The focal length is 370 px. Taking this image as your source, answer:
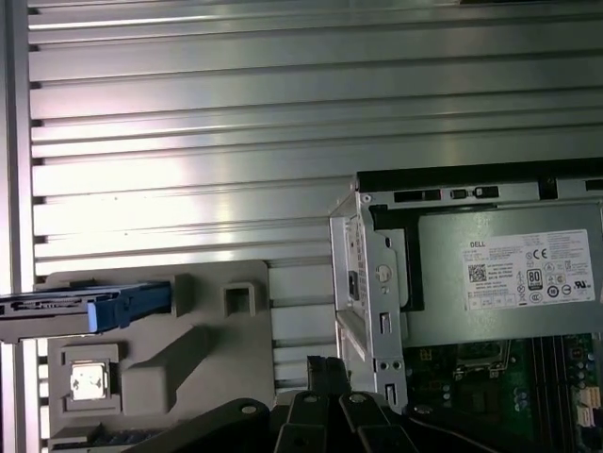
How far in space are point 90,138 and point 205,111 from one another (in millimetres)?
121

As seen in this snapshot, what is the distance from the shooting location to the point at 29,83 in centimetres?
38.1

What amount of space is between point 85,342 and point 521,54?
0.535m

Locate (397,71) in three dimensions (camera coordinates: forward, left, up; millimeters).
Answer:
(389, -100, 168)

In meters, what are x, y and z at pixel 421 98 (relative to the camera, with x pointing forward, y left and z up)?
(0.388, -0.126, 0.139)

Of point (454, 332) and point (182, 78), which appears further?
point (182, 78)

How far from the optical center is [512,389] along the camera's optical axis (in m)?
0.354

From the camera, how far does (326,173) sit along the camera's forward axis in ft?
1.253

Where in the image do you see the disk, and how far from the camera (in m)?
(84, 307), 0.217 m

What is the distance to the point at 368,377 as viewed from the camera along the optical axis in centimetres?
21.8

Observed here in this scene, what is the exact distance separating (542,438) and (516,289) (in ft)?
0.761

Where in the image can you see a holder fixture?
(198, 349)

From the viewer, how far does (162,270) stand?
14.63 inches

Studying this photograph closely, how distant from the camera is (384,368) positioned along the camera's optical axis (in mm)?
199

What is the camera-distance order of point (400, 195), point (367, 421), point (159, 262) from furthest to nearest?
point (159, 262), point (400, 195), point (367, 421)

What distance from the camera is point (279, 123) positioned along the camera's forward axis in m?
0.384

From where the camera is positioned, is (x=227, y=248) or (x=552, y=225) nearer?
(x=552, y=225)

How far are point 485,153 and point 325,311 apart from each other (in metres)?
0.234

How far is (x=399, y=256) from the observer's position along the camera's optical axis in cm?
20.5
